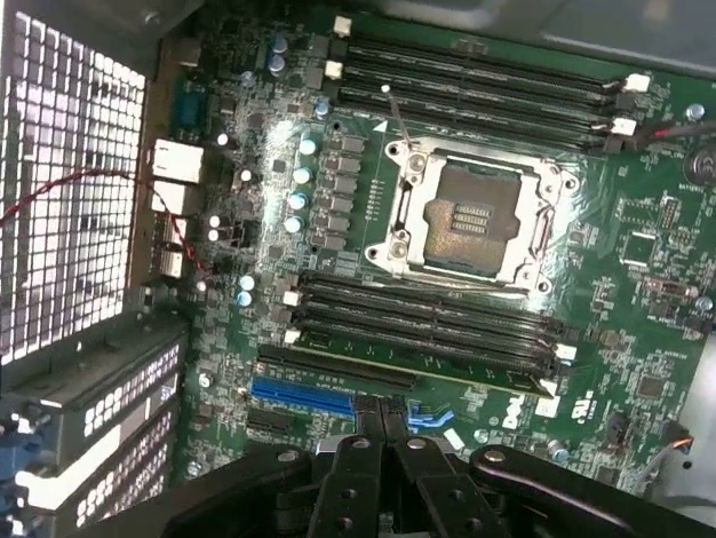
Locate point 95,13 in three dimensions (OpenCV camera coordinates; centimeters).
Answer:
(-9.1, -8.8, 15.4)

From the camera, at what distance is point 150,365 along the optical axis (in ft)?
0.73

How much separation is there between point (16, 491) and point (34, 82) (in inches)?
5.66

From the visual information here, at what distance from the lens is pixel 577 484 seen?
8.9 centimetres

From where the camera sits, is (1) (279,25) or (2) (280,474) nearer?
(2) (280,474)

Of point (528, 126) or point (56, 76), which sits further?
point (528, 126)

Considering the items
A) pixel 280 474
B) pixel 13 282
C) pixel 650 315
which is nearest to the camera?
pixel 280 474

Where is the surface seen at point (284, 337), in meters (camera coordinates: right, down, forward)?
(-0.043, 0.040, 0.261)

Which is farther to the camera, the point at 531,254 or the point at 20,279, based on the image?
the point at 531,254

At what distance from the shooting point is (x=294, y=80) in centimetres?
23.9

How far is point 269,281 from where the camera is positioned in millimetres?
257

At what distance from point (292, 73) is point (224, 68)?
0.04 m

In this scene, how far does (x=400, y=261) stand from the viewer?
0.817 feet

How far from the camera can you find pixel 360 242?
251 millimetres

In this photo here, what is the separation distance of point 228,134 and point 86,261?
0.10 meters

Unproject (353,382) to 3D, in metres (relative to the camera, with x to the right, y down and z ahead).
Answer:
(-0.002, 0.067, 0.264)

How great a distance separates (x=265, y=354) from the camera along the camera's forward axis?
25.3cm

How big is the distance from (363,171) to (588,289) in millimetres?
141

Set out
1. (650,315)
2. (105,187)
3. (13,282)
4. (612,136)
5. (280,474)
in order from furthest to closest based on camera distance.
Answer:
(650,315), (612,136), (105,187), (13,282), (280,474)

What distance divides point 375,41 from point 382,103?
0.102ft

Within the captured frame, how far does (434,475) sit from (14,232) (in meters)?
0.15

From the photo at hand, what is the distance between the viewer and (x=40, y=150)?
0.15m

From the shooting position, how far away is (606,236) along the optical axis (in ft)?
0.80
